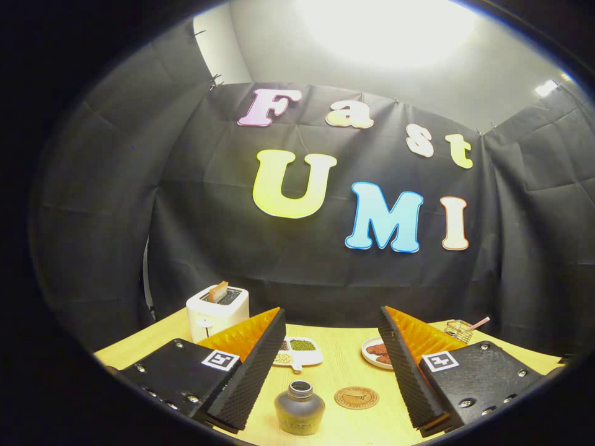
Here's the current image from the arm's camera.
Work out how far the light wooden table at [343, 362] is from the camera's viewpoint. Answer: 40.3 cm
Depth check: which is nearer the camera, the spot at [380, 224] or the white toaster at [215, 311]? Answer: the white toaster at [215, 311]
What distance is the spot at [188, 286] from the camera at? Answer: 69.9 cm
Find the real distance, not the image one, between the light wooden table at [343, 362] and the white toaster at [215, 311]. Answer: 35.3 cm
What depth would a depth sensor at the camera report for the spot at [289, 194]? Answer: 75.9 cm
quick check: the spot at [440, 121] or the spot at [200, 289] closer to cam? Answer: the spot at [200, 289]
